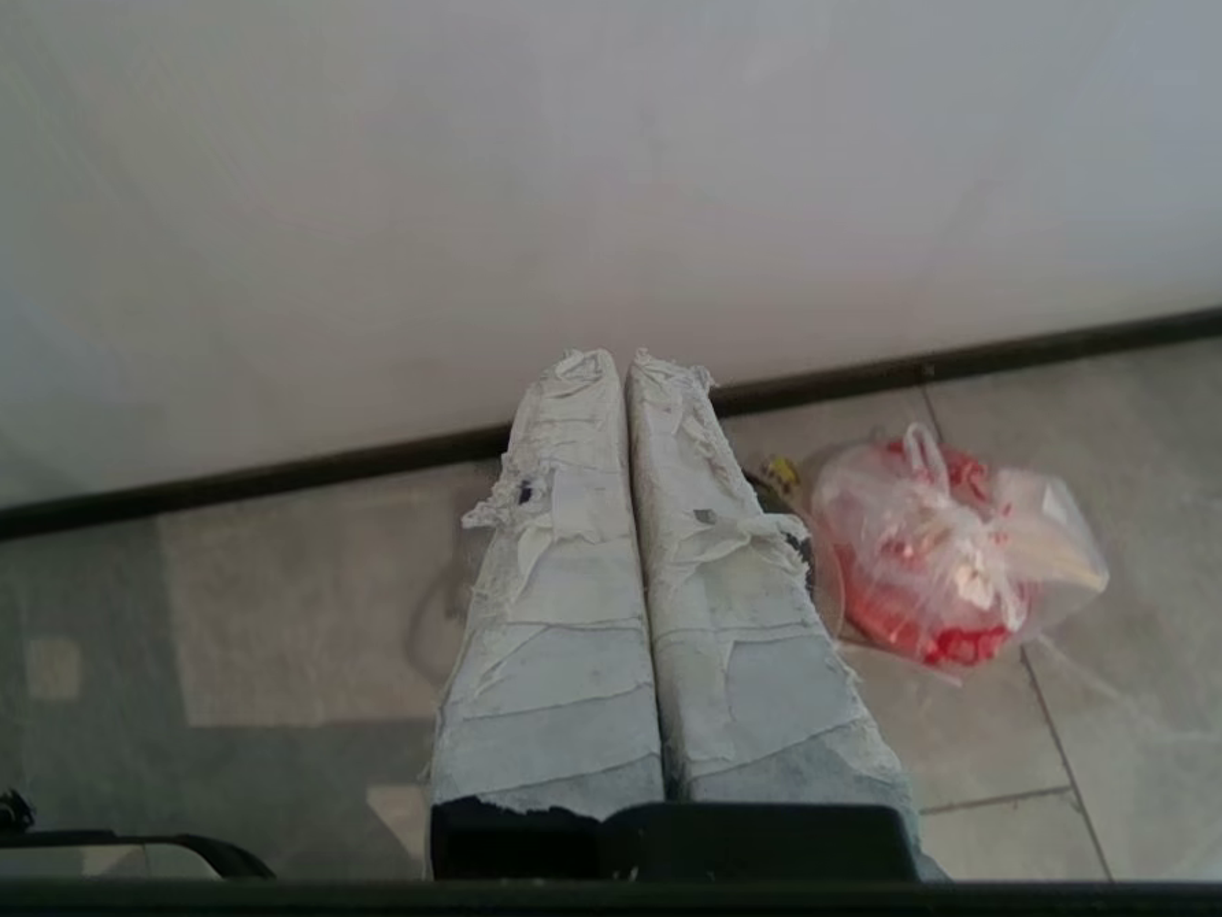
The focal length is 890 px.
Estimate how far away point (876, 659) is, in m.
0.735
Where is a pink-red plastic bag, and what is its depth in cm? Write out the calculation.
Position in the image: (956, 543)
Endpoints: (842, 596), (1055, 479)
Span in pixels = sqrt((1055 - 842)^2 + (596 - 479)^2) = 243 px
True span: about 19.1 cm
Distance = focal length * true span / span in pixels = 890 * 19.1 / 243 = 70.0 cm
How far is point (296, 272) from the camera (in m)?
0.580
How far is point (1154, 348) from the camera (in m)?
0.856
